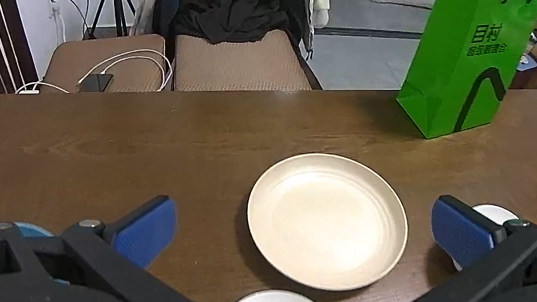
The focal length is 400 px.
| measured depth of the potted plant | potted plant not visible |
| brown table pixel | [146, 140] |
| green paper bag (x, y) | [466, 59] |
